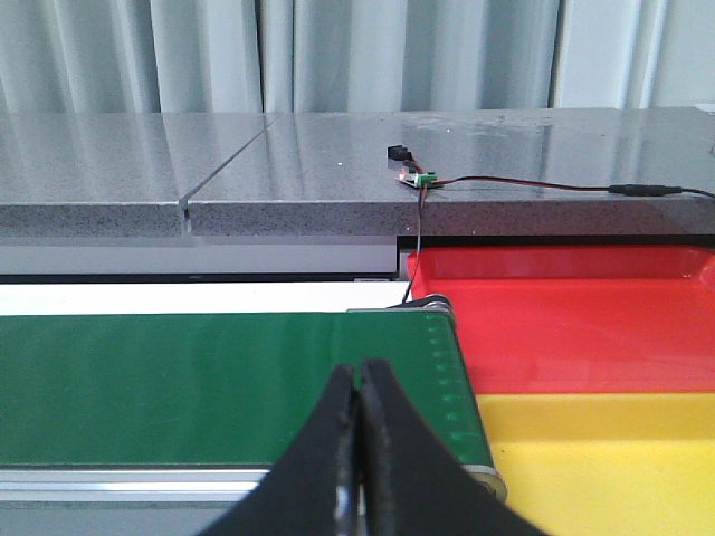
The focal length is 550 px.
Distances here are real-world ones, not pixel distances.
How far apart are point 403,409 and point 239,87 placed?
1.151 metres

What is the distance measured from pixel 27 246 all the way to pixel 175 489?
452 mm

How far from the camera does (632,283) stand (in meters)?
0.585

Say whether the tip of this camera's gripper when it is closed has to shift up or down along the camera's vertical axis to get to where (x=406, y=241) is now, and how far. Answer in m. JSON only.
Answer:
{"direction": "up", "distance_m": 0.046}

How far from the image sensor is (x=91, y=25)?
1151mm

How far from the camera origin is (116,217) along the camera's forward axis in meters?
0.576

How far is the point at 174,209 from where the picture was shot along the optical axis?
57.1 centimetres

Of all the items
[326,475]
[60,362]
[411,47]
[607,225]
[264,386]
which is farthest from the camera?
[411,47]

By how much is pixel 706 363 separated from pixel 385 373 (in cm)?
44.7

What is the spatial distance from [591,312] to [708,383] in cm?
12.3

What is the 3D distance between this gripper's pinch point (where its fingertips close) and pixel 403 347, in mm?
242

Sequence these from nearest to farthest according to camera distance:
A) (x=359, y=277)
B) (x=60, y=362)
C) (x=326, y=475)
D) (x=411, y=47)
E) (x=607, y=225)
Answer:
(x=326, y=475)
(x=60, y=362)
(x=607, y=225)
(x=359, y=277)
(x=411, y=47)

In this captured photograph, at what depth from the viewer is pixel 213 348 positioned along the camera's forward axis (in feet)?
1.177

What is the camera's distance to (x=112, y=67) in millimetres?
1194

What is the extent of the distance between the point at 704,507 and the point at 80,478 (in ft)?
1.111

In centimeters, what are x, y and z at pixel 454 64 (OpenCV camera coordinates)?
(21.0, -40.1, 116.1)

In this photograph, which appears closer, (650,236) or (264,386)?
(264,386)

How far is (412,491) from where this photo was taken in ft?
0.223

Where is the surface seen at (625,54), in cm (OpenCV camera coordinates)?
(53.6, -39.7, 109.8)

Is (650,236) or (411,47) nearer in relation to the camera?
(650,236)

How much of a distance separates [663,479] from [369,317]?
0.678ft

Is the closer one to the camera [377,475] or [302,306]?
[377,475]

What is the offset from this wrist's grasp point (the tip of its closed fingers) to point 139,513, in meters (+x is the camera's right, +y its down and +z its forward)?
(-0.110, 0.096, 0.159)

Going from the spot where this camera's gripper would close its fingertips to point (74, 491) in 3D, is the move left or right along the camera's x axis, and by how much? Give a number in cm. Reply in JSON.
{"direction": "left", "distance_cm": 13.9}

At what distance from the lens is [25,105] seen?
121.7cm

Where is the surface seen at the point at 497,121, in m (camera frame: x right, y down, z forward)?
(0.262, -0.245, 1.010)

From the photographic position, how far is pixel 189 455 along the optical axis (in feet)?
0.897
